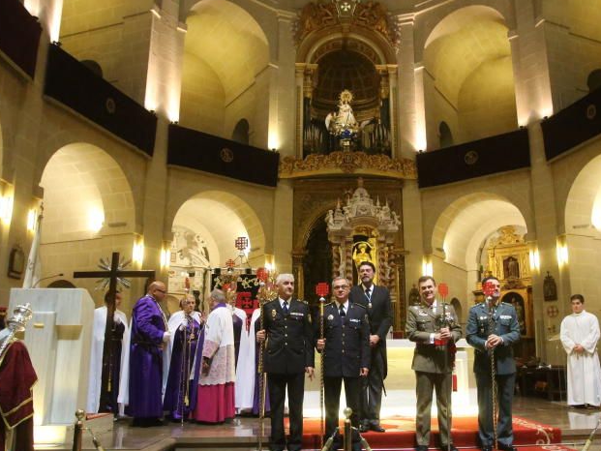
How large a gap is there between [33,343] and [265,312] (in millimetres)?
2162

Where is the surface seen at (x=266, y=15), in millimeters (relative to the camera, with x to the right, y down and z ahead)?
(-1008, -6616, 16740)

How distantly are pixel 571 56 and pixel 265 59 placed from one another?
30.5 ft

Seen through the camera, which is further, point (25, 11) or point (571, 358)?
point (25, 11)

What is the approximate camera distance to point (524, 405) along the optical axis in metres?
8.60

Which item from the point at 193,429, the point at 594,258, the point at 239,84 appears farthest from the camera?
the point at 239,84

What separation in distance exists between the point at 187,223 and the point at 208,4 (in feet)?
22.5

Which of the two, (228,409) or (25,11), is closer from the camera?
(228,409)

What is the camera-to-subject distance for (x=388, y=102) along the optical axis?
16.1 metres

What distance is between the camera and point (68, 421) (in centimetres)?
477

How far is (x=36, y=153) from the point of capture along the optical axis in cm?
1041

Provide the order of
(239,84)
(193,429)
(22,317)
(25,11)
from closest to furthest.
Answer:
(22,317) → (193,429) → (25,11) → (239,84)

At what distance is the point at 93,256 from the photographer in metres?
13.2

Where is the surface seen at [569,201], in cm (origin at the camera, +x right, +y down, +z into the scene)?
(684, -60, 1231)

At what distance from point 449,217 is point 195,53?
10.6 m

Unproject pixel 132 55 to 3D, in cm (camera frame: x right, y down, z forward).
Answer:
(-445, -451, 1437)

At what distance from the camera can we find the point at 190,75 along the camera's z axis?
18.8m

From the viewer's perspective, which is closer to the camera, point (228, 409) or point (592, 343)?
point (228, 409)

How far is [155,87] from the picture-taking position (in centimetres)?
1412

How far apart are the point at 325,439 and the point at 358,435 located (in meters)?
0.95

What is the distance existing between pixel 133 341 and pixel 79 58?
38.8ft

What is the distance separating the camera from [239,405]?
23.7ft

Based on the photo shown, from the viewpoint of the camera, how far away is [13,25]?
9551mm
